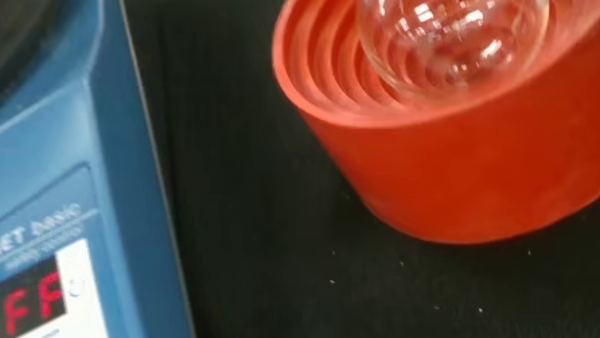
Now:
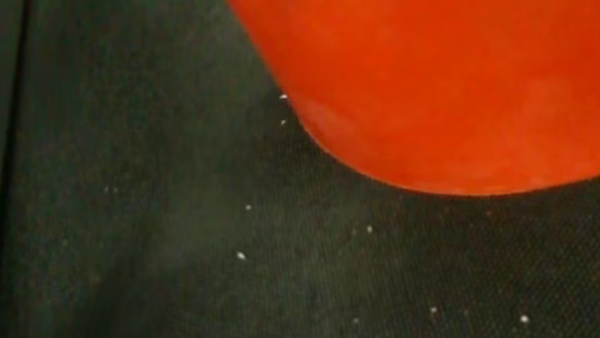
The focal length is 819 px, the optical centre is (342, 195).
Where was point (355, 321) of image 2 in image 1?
[397, 314]
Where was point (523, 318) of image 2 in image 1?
[480, 310]
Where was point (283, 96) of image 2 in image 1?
[348, 180]
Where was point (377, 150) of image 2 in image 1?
[405, 220]
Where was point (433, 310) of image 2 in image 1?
[436, 307]
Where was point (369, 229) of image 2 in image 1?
[401, 263]
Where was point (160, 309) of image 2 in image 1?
[289, 310]
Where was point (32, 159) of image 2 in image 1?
[194, 219]
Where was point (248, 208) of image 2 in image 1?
[333, 252]
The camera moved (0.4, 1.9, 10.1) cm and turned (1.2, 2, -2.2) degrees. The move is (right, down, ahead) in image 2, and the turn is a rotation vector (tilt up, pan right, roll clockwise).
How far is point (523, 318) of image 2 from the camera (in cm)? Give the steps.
Match in image 1: (480, 310)
Lens distortion: small
Without the rotation = (480, 310) rotated by (-1.2, -2, 2.2) degrees = (446, 332)
Shift in x = 446 - 523 = -77 px
Pixels from centre = 446 - 342 = 104 px
Depth = (focal length * move right - pixels from centre * move ahead) / shift = (819 * 0.4 - 104 * 10.1) / (-77) = (327.6 - 1050.4) / (-77) = -722.8 / (-77) = 9.4 cm
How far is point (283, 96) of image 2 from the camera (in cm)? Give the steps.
Match in image 1: (348, 180)
Lens distortion: small
Without the rotation = (348, 180) rotated by (-1.2, -2, 2.2) degrees = (320, 197)
Shift in y = 197 - 96 = 101 px
Pixels from centre = 197 - 195 = 2 px
Depth = (focal length * move down - pixels from centre * move ahead) / shift = (819 * 1.9 - 2 * 10.1) / 101 = (1556.1 - 20.2) / 101 = 1535.9 / 101 = 15.2 cm
